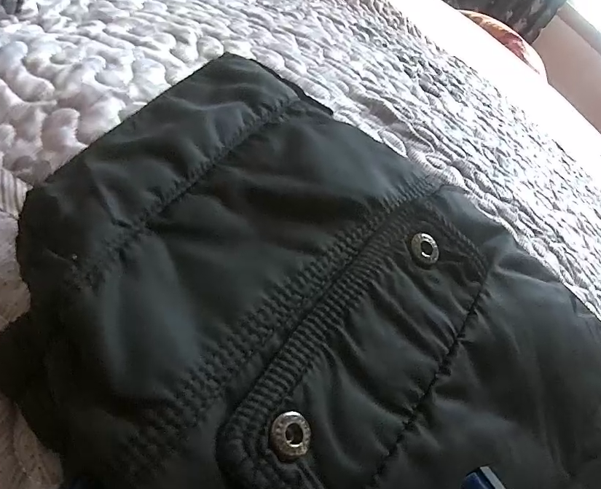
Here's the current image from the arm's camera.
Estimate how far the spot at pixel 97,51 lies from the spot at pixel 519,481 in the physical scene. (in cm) Just about 28.4 cm.
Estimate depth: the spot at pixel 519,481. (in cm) Approximately 12.2 cm.
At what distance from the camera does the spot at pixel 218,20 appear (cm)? Maybe 30.5 cm.
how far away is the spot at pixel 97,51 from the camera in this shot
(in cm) Maybe 22.0 cm.
